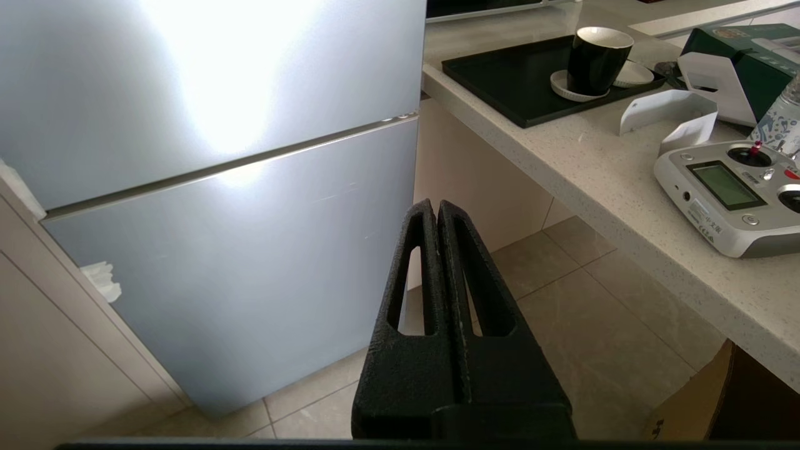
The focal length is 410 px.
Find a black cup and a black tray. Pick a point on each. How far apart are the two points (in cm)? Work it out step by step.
Black cup: at (601, 44), depth ≈ 66.8 cm
Black tray: at (504, 74), depth ≈ 75.9 cm
Offset in the image plane ≈ 14.1 cm
Depth offset = 75.9 − 66.8 = 9.1 cm
Distance = √(offset in the image plane² + depth offset²) = √(14.1² + 9.1²) = 16.8 cm
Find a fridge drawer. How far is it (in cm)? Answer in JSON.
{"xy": [248, 250], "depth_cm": 76.3}
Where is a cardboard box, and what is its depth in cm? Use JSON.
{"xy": [734, 404], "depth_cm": 82.4}
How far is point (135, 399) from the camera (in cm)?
99.1
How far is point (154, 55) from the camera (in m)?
0.490
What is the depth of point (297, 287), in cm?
90.0
